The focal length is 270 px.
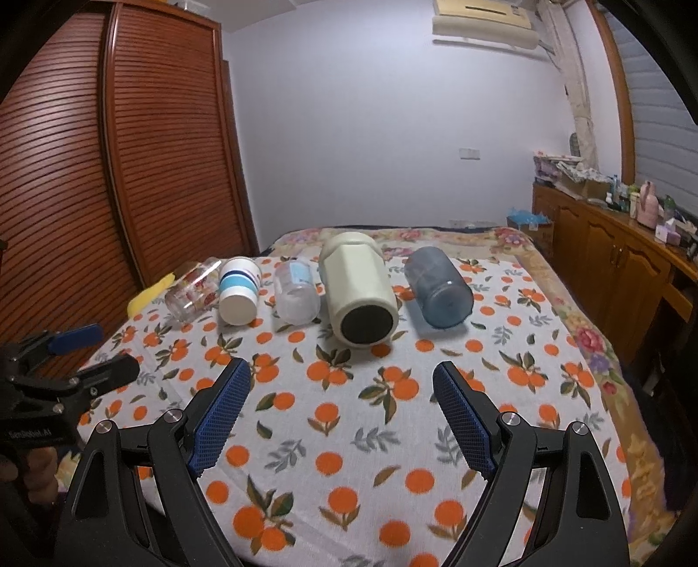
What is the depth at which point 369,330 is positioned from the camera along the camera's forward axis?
26.8 cm

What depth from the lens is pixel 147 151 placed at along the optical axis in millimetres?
692

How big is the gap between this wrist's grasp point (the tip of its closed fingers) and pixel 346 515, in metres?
0.115

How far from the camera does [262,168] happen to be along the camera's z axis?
7.121 ft

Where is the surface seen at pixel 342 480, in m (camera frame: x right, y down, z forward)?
(0.000, 0.138, 0.158)

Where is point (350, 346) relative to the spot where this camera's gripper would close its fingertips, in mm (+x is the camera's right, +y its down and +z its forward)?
(9, 26, 159)

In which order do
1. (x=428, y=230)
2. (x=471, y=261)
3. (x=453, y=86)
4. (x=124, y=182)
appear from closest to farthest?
(x=471, y=261) → (x=124, y=182) → (x=428, y=230) → (x=453, y=86)

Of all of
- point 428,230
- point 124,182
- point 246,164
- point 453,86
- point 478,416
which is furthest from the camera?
point 246,164

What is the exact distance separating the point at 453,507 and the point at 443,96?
2.287 m

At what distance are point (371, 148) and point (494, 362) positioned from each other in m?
2.060

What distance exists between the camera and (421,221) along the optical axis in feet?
6.986

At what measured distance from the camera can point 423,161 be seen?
1880mm

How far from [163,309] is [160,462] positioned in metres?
0.434

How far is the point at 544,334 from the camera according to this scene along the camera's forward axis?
0.254 metres

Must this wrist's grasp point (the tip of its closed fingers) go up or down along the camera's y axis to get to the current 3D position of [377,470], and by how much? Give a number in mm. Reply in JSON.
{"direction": "down", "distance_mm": 96}

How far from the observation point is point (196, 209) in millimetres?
1013

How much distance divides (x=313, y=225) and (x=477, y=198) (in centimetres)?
144.6

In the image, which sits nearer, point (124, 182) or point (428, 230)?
point (124, 182)

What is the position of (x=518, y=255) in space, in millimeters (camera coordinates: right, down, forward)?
(787, -149, 1001)

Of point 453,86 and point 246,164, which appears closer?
point 453,86

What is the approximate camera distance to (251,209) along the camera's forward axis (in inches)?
94.09

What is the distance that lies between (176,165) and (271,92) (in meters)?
1.512

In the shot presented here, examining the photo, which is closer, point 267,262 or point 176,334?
point 176,334

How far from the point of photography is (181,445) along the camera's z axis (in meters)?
0.061

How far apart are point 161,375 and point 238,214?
4.027 ft

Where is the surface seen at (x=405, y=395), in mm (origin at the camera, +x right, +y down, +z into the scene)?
(57, 95, 222)

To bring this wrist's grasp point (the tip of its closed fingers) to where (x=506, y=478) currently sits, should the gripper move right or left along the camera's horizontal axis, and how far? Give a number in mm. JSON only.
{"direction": "right", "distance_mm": 41}
